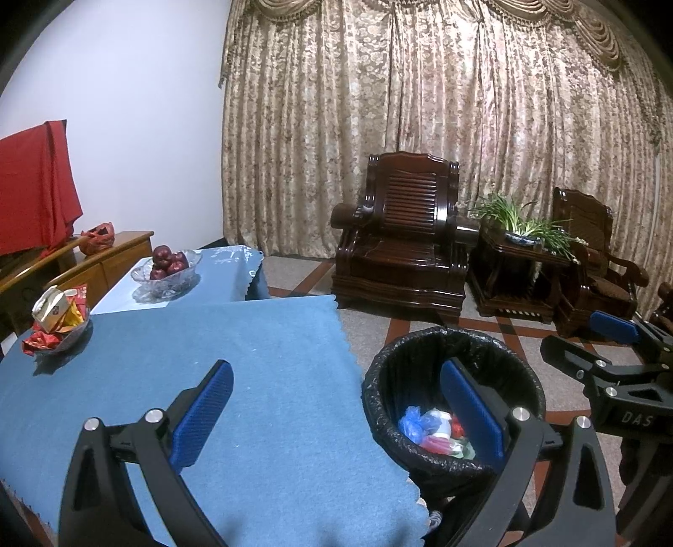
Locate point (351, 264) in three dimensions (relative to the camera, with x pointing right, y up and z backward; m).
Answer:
(0.089, 0.124, -1.490)

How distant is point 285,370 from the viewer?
1.534 ft

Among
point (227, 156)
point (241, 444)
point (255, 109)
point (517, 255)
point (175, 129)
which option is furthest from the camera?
point (227, 156)

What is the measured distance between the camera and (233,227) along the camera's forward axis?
257.2 cm

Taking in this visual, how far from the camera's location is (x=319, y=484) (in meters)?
0.266

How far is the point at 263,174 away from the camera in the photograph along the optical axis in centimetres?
222.9

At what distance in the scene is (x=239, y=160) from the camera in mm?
2259

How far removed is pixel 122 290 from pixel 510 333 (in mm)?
2026

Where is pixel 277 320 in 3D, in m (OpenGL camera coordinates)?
(-0.143, -0.083, -0.611)

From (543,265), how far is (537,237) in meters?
0.549

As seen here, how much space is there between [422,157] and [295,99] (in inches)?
49.79

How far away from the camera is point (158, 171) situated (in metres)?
1.585

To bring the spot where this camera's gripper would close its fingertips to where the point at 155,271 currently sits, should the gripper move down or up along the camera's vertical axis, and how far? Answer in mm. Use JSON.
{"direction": "up", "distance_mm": 84}

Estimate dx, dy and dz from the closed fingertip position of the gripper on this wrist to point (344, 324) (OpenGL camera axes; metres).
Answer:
(0.045, -0.187, -1.346)

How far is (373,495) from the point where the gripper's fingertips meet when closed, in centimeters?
26.8

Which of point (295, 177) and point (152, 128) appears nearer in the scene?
point (152, 128)

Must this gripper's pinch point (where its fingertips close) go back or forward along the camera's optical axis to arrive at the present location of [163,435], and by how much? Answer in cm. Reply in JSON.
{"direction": "back", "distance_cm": 7.3}

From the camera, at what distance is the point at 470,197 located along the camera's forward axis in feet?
5.724

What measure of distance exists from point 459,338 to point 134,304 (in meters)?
0.950

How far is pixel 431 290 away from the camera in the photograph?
1392 mm

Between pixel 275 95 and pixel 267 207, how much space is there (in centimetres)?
113.4

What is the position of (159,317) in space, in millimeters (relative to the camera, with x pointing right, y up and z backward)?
(-488, -85, -586)

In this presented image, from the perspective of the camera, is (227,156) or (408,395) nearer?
(408,395)

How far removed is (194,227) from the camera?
2170 mm

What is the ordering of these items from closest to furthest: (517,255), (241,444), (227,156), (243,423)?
(241,444) < (243,423) < (517,255) < (227,156)

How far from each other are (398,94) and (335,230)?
134.9cm
